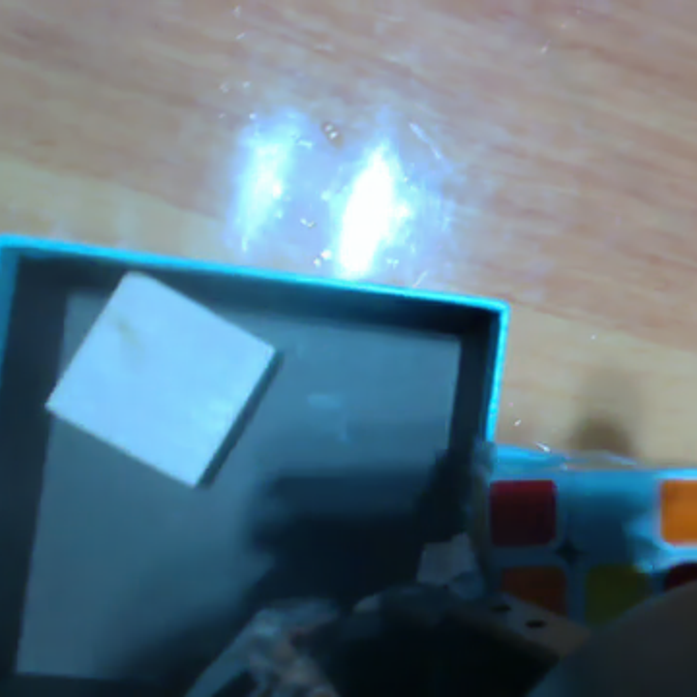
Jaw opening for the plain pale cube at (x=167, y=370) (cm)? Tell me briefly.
Something like 4.9cm.

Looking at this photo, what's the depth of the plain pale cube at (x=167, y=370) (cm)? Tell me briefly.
It's 26.0cm away.

